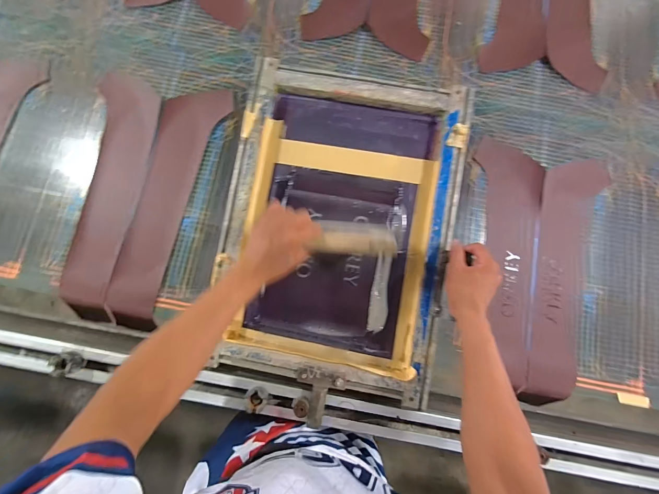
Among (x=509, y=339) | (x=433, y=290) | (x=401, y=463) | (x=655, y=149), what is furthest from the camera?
(x=401, y=463)

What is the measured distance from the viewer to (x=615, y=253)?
0.595m

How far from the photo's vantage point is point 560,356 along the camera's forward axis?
557 mm

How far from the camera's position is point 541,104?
2.121 ft

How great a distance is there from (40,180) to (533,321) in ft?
3.104

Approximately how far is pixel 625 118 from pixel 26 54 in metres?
1.204

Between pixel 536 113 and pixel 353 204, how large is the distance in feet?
1.453

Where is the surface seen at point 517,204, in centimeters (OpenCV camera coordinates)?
(36.4, -8.1, 60.1)

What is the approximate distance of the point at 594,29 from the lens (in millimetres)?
688

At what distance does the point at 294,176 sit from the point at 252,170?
0.076 meters

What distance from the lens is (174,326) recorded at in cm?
34.8

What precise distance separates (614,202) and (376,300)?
51.4cm

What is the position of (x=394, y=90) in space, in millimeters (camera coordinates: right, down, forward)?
(113, -274, 545)

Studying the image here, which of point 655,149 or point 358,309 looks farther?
point 655,149

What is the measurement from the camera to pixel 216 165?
0.603 m

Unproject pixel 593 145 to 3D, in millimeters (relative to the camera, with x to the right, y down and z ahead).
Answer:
(533, -205, 628)

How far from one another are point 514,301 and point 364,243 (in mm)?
339

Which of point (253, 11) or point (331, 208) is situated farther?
point (253, 11)

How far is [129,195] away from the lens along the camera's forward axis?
59.1cm

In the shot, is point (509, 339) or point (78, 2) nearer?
point (509, 339)

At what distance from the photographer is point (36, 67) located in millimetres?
600

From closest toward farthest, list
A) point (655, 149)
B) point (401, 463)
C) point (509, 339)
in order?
point (509, 339), point (655, 149), point (401, 463)

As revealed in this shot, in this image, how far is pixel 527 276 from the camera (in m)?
0.585
